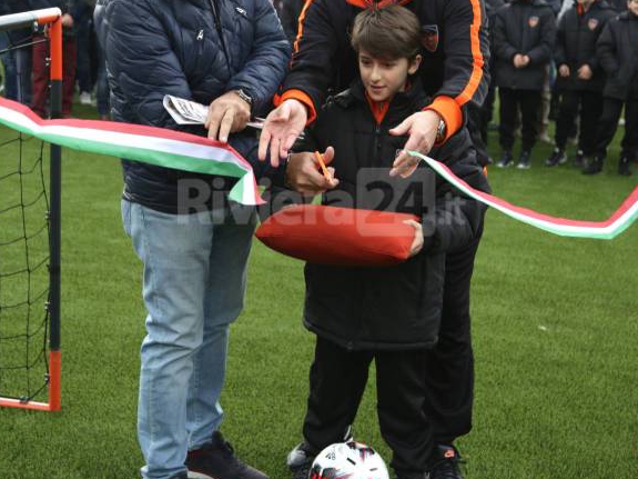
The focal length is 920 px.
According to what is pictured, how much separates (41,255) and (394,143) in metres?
3.81

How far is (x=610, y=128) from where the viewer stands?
951cm

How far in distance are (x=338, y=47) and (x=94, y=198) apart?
5062 millimetres

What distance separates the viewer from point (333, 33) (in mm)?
2941

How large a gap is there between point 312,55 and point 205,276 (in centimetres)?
79

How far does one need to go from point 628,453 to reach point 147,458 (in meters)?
1.89

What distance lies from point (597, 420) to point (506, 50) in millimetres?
6538

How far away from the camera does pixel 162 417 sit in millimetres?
2932

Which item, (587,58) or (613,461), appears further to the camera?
(587,58)

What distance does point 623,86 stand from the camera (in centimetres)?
923

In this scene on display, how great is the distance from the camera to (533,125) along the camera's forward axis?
996 cm

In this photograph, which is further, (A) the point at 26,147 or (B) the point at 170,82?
(A) the point at 26,147

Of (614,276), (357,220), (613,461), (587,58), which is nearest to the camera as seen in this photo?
(357,220)

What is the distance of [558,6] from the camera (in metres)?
11.4

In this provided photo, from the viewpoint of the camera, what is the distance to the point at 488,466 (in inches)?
138

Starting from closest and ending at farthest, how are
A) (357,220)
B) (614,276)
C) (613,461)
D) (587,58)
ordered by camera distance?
1. (357,220)
2. (613,461)
3. (614,276)
4. (587,58)

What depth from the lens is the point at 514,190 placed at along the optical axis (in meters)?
8.71

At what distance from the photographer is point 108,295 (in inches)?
205

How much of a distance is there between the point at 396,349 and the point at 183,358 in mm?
672

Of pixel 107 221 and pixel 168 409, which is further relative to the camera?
pixel 107 221

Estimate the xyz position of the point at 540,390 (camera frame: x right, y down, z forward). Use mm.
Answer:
(999, 678, 4155)

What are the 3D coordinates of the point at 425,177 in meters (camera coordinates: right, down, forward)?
(0.33, -0.19, 2.85)

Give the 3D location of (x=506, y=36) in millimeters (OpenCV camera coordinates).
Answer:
(2025, -2193, 9799)
